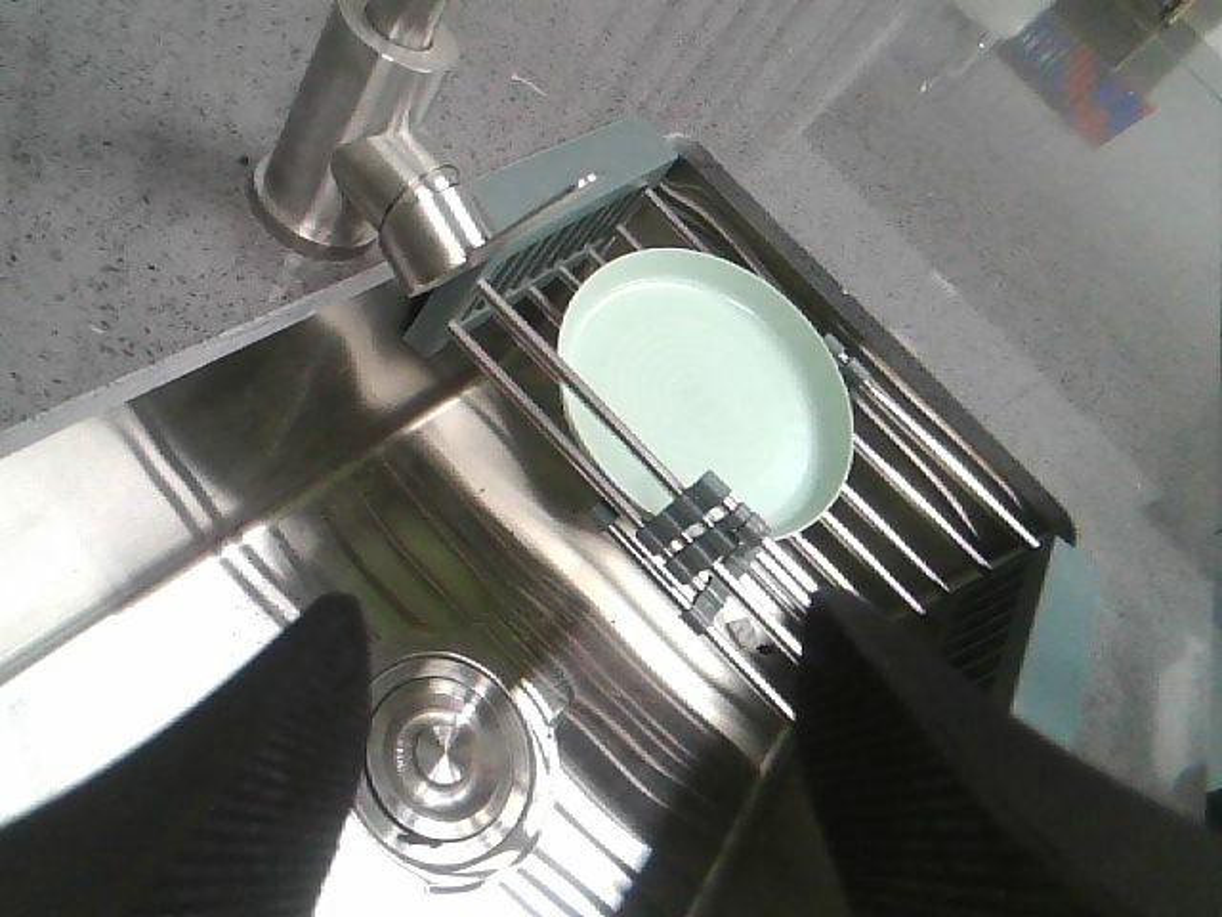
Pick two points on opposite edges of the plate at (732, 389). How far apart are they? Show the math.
True size: about 18.4 cm
Edge pixels: (607, 264), (837, 494)
Size in pixels = sqrt((837 - 607)^2 + (494 - 264)^2) = 325 px
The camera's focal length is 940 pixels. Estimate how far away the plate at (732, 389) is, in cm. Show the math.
Depth = focal length * true size / size in pixels = 940 * 18.4 / 325 = 53.2 cm
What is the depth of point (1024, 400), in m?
0.644
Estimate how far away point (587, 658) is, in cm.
54.0
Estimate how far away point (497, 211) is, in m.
0.449
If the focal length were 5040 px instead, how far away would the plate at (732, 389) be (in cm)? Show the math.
Depth = focal length * true size / size in pixels = 5040 * 18.4 / 325 = 285.3 cm
